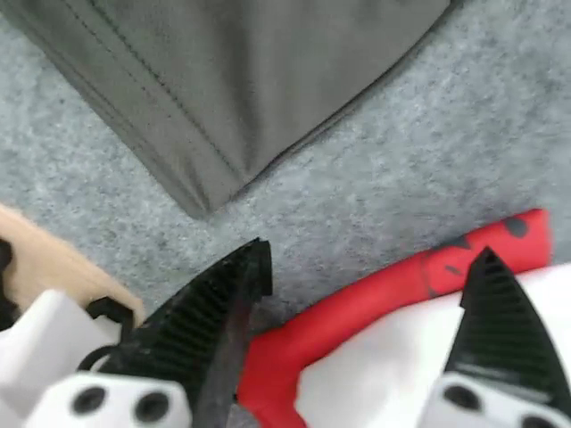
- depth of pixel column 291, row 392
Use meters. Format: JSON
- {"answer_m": 0.164}
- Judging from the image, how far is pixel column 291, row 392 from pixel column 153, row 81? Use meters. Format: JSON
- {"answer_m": 0.129}
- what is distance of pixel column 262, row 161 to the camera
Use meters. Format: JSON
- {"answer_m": 0.153}
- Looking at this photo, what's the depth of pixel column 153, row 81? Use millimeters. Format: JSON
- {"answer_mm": 137}
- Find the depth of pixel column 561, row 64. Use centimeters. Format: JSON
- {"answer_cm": 15.4}
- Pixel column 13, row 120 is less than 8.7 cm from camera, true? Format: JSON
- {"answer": false}
